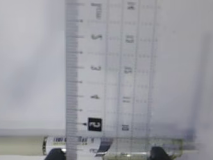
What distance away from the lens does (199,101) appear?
19.4cm

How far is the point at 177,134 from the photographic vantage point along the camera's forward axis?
0.648 ft

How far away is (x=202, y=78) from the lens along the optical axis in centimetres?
19.2

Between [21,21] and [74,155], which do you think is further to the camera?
[21,21]

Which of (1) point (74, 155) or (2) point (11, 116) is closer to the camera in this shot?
(1) point (74, 155)

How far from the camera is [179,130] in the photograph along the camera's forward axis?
0.20 m

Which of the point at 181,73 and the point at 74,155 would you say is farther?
the point at 181,73

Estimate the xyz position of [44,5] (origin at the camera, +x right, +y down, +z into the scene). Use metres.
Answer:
(-0.037, -0.045, 0.191)

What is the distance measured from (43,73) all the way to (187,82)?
0.09 m

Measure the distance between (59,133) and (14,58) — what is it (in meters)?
0.06

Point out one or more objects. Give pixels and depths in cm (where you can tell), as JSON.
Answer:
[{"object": "cream pen", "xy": [10, 145], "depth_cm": 19.5}, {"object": "clear ruler", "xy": [113, 46]}]

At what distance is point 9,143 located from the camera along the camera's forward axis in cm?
19.5

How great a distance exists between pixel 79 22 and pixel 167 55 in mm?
93

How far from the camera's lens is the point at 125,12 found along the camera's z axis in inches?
4.27

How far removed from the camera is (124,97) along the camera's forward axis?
0.11m

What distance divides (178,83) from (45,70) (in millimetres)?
83

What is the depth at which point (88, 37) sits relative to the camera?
11.0cm

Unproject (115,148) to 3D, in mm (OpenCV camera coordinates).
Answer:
(3, 26, 118)
